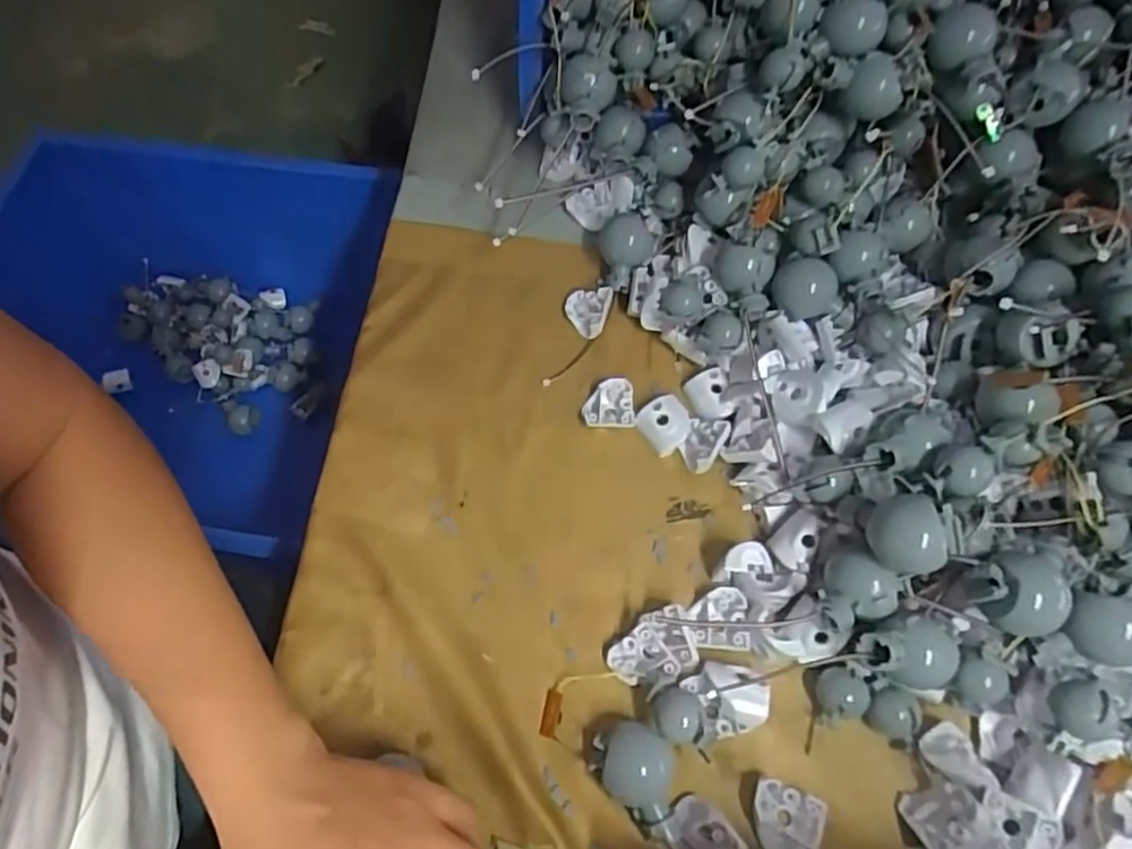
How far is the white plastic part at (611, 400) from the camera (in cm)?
45.6
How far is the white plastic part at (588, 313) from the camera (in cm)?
49.0
